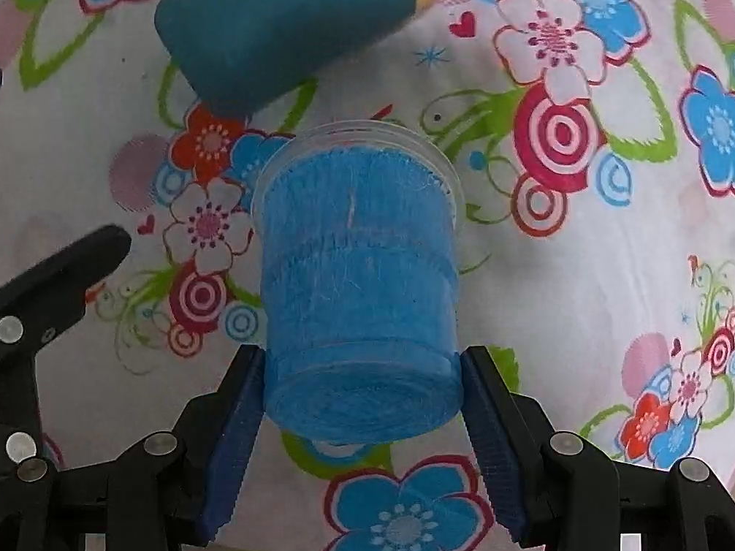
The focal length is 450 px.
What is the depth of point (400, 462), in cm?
19.4
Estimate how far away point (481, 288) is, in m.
0.199
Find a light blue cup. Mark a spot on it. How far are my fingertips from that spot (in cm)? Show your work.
Where the fingertips would meet: pixel (366, 366), depth ≈ 12.9 cm
Light blue cup: pixel (359, 284), depth ≈ 10.9 cm
Forward = object depth − fingertip depth = 10.9 − 12.9 = -2.0 cm
Right of the fingertips ≈ -0.2 cm
Down from the fingertips ≈ -2.6 cm
Straight-line distance = √(forward² + right² + down²) = √((-2.0)² + (-0.2)² + (-2.6)²) = 3.3 cm
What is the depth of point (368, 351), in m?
0.098
